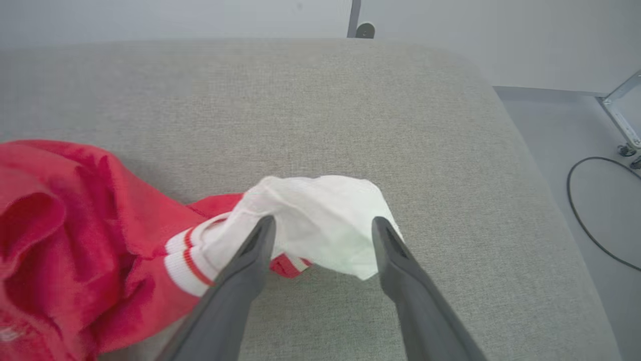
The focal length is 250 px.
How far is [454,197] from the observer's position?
0.233 metres

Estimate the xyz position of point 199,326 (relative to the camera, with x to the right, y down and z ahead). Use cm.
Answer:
(-3.0, 3.6, 6.0)

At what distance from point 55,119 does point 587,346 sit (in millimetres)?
513

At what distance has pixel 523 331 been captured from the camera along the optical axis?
18.5 cm

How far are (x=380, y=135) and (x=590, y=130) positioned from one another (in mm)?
1093

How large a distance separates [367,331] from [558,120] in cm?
111.8

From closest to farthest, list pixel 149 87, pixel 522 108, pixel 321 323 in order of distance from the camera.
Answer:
pixel 321 323, pixel 149 87, pixel 522 108

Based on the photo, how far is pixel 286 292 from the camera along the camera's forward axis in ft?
0.593

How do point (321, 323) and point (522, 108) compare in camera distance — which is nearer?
point (321, 323)

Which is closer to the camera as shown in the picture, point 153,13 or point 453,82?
point 453,82

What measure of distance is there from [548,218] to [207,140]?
0.340 meters

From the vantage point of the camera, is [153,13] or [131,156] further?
[153,13]

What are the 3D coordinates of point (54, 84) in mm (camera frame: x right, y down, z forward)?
(-292, -105, 257)

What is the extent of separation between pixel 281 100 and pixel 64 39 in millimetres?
518

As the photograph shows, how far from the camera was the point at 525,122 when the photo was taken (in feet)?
2.779

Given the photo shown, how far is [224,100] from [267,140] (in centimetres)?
7.0

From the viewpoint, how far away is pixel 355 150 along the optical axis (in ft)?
0.801

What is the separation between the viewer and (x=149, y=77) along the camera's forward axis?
0.268m

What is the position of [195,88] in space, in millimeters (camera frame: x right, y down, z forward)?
(-134, -98, 264)

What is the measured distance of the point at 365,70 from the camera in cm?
31.1

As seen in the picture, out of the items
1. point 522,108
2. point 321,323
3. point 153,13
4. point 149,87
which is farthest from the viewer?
point 522,108

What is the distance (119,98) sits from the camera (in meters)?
0.249

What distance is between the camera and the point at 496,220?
22.8 centimetres
